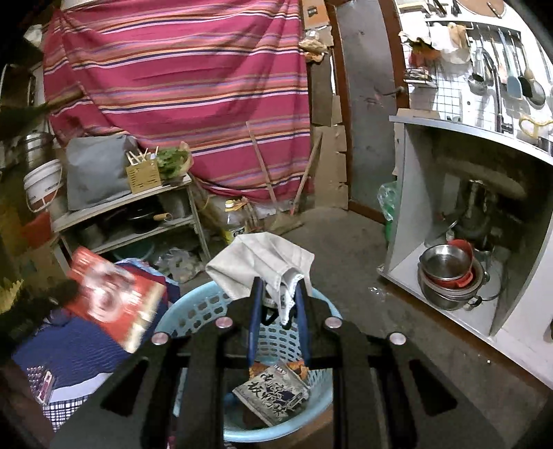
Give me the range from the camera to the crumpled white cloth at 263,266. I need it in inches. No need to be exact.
5 inches
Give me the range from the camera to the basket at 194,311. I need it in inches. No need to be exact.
12 inches
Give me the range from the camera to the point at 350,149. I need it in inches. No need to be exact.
57 inches
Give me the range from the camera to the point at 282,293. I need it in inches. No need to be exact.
4 inches
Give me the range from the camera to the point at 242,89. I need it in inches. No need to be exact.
46 inches
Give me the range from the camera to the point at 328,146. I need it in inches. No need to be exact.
62 inches
